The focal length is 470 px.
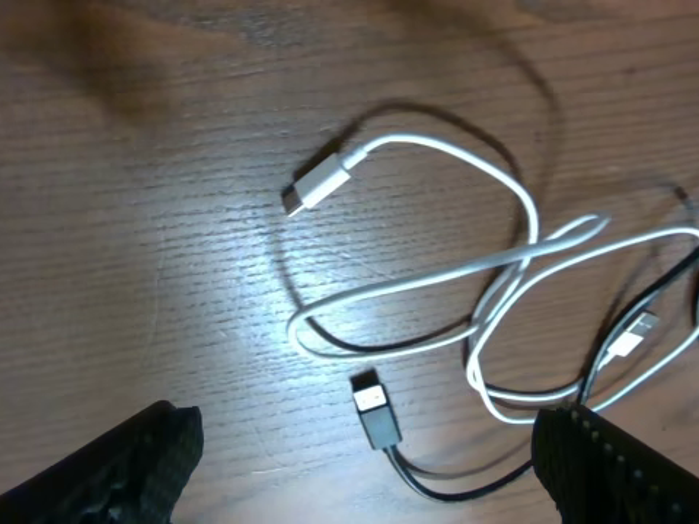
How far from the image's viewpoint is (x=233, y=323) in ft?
0.565

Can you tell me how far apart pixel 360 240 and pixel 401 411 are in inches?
3.65

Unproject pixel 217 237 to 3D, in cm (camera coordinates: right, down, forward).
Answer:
(-4.2, -0.8, 15.5)

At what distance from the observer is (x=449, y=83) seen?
14.7cm

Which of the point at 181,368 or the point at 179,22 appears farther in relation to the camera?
the point at 181,368

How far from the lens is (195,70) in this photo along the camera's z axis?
130 millimetres

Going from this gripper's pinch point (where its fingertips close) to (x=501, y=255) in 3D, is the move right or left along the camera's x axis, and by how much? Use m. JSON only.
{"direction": "right", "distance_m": 0.056}

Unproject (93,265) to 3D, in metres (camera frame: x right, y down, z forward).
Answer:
(-0.080, 0.001, 0.150)

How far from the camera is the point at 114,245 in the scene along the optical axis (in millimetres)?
149

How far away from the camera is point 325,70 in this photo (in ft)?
0.450

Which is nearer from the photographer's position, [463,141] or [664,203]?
[463,141]

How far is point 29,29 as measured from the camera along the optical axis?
0.386 ft

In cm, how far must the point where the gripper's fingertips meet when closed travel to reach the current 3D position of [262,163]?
8.7

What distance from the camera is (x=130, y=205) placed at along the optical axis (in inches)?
5.66

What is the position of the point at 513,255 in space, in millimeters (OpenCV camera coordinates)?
(63, -3, 180)

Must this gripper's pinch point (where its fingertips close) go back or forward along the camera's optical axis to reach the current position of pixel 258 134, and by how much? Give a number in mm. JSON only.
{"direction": "forward", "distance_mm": 47}

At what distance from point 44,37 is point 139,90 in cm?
2.3

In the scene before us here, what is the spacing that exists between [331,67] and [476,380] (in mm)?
147

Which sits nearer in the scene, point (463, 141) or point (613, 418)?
point (463, 141)

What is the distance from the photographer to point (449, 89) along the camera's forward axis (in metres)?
0.147

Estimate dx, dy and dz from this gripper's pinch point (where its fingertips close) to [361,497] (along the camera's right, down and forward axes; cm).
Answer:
(0.3, 8.7, 14.7)

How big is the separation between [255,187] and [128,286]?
53mm

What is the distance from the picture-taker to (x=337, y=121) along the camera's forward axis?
145 millimetres

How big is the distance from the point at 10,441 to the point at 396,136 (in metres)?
0.176

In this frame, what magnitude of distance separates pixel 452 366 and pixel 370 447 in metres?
0.057

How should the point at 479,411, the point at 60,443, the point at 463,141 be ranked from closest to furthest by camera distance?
the point at 463,141 → the point at 60,443 → the point at 479,411

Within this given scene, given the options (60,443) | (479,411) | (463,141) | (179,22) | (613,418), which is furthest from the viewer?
(613,418)
